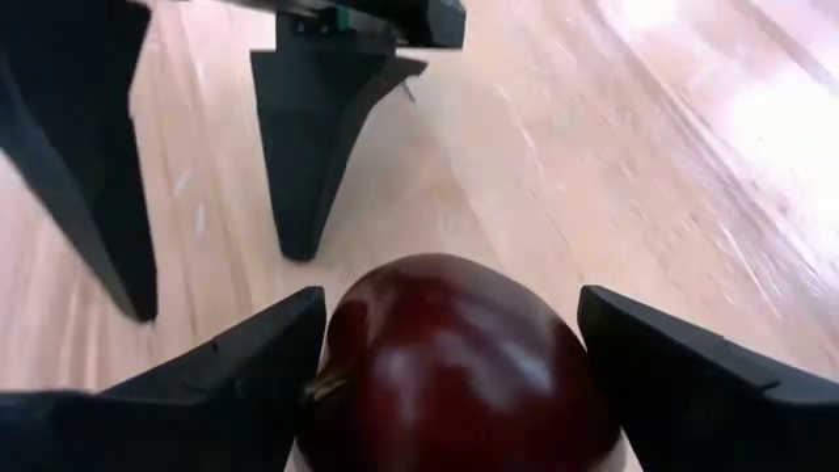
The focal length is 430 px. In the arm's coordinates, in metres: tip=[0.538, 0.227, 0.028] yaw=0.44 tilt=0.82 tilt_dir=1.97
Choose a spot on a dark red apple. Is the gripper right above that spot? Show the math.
Dark red apple: at (452, 388)
Spot straight below the gripper: (459, 304)
Error right in the image ≈ -0.005 m
Error up in the image ≈ -0.023 m
Image right, in the arm's axes = (cos(yaw), sin(yaw)) = (cos(0.44), sin(0.44)) = (0.905, 0.426)
Image up, in the arm's axes = (-sin(yaw), cos(yaw)) = (-0.426, 0.905)
Move = error right * image right + error up * image up = -0.005 * (0.905, 0.426) + (-0.023) * (-0.426, 0.905) = (0.005, -0.023) m
Target = tip + move = (0.538, 0.227) + (0.005, -0.023) = (0.543, 0.204) m
Length of the move = sqrt(0.005^2 + (-0.023)^2) = 0.024 m
Lined up (within 0.02 m)? 0.024 >= 0.02, so no
